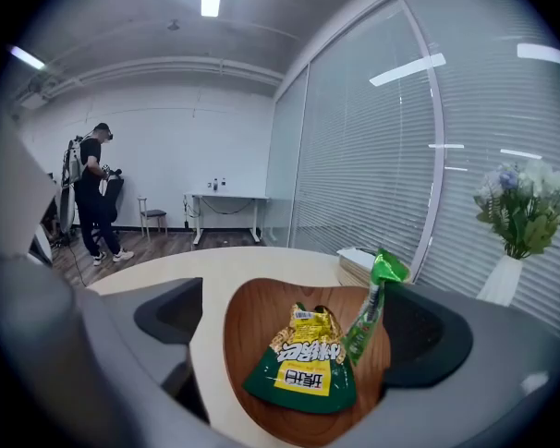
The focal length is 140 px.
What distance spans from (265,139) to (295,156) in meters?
1.137

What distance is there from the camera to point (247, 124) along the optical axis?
195.2cm

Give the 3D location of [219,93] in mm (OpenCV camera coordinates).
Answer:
(-1066, -2181, 1716)

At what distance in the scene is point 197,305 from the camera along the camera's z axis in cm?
6.8

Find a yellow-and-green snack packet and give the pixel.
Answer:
(304, 361)

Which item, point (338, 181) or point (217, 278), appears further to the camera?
point (338, 181)

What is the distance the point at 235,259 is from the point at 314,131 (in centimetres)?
109.9

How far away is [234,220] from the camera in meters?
2.319

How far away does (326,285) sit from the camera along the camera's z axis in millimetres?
354

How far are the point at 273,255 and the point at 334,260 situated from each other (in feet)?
0.756

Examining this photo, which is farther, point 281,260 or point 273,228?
point 273,228

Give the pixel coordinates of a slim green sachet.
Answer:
(371, 309)

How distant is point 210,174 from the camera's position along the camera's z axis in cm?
201.5

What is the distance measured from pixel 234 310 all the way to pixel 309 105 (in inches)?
59.04

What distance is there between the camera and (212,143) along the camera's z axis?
190.9cm

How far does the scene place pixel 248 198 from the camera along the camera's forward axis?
7.347 feet

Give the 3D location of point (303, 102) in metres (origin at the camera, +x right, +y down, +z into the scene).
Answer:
(0.219, -1.206, 1.084)

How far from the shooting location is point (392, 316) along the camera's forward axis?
55 mm

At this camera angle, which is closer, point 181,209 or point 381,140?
point 381,140
